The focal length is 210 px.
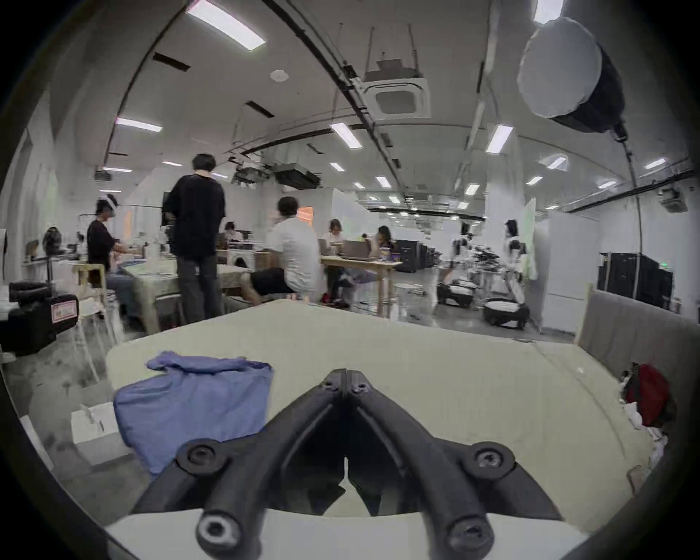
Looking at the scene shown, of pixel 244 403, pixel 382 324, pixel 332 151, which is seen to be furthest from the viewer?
pixel 332 151

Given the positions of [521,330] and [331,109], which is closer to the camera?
[521,330]

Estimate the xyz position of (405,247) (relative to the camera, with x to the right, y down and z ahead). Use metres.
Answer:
(2.152, -1.278, 7.781)

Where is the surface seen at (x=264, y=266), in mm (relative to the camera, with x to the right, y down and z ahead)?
(-1075, -172, 2456)

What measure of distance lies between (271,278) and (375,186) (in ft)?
25.900

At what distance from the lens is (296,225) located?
173.8 centimetres

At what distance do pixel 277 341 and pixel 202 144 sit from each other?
8.478 m

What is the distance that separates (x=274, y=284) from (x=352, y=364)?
1.224 m

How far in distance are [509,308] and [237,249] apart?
12.743ft

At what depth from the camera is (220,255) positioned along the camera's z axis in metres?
2.822

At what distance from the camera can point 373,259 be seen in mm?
2259

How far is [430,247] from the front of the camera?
762.5cm

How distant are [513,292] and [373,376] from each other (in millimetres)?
2890

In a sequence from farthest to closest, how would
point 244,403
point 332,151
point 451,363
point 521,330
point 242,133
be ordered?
1. point 332,151
2. point 242,133
3. point 521,330
4. point 451,363
5. point 244,403

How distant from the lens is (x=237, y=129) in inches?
203.47

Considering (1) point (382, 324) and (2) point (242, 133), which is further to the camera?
(2) point (242, 133)

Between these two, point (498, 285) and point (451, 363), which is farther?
point (498, 285)

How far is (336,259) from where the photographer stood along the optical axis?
6.760 ft

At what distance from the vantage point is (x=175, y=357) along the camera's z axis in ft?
1.567

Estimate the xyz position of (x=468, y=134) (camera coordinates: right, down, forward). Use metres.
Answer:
(3.707, -4.551, 4.735)

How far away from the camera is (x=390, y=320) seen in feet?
3.797

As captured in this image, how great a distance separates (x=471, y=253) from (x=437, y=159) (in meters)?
5.411

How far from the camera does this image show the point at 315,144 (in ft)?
22.471
